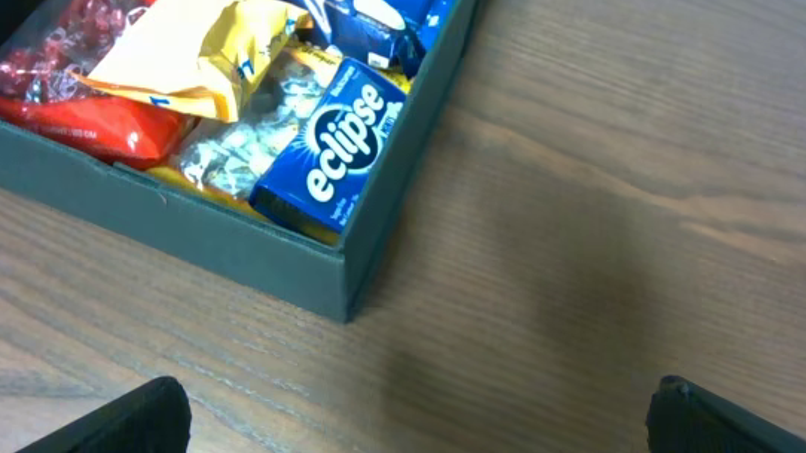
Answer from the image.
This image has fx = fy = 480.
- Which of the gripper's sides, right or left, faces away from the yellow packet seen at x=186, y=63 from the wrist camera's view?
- Right.
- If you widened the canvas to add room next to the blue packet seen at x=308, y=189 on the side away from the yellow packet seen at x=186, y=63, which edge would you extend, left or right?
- Right.
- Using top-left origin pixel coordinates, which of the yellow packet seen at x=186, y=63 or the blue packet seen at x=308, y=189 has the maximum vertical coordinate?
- The blue packet.
